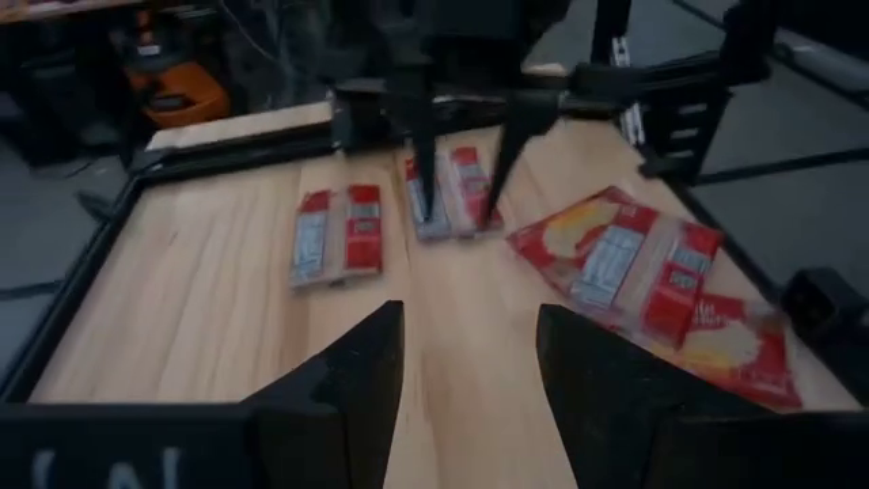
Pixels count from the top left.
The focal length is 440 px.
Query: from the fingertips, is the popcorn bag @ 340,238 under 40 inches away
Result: Yes
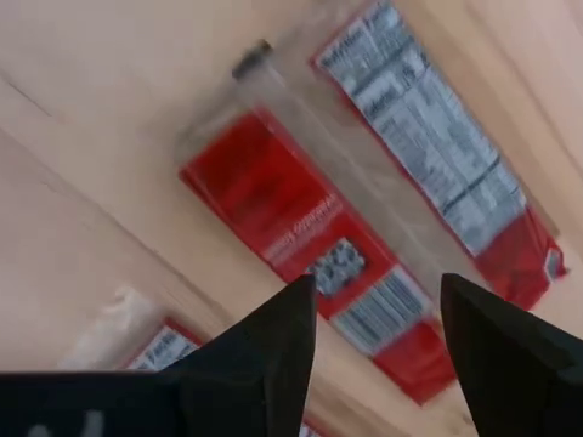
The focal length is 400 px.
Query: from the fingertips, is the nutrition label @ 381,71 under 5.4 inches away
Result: Yes
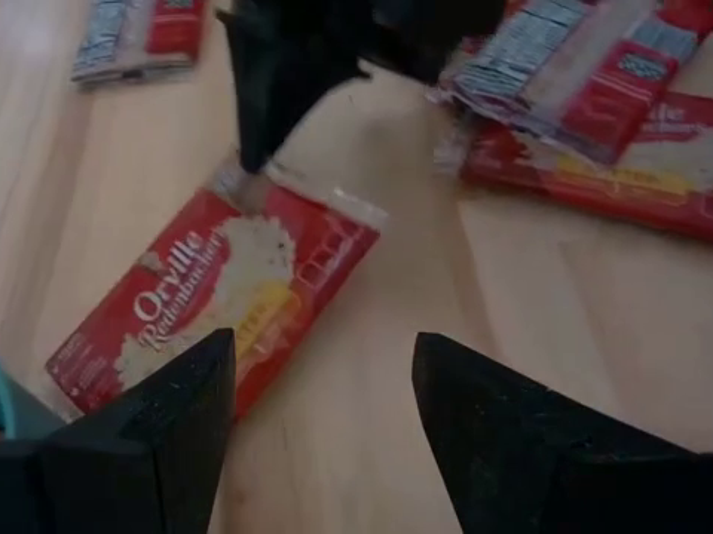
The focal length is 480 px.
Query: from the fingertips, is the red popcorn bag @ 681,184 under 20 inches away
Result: Yes
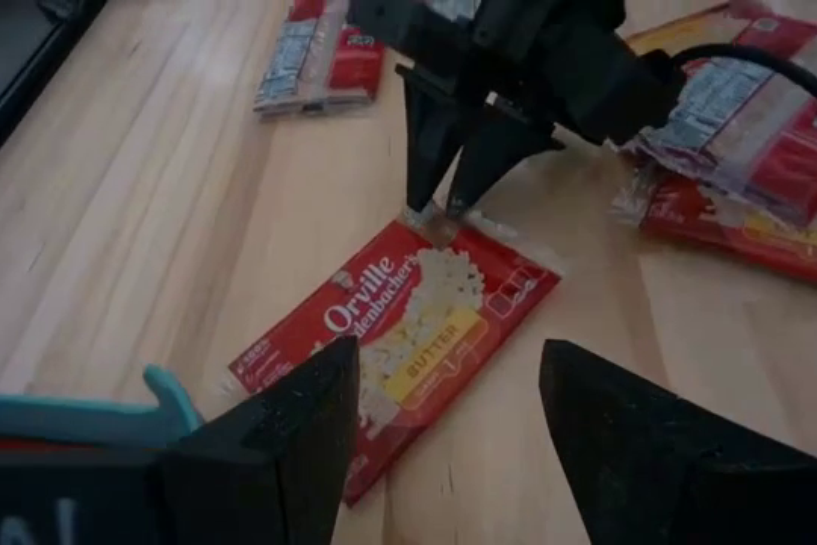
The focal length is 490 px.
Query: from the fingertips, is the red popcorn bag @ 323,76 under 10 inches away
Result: No
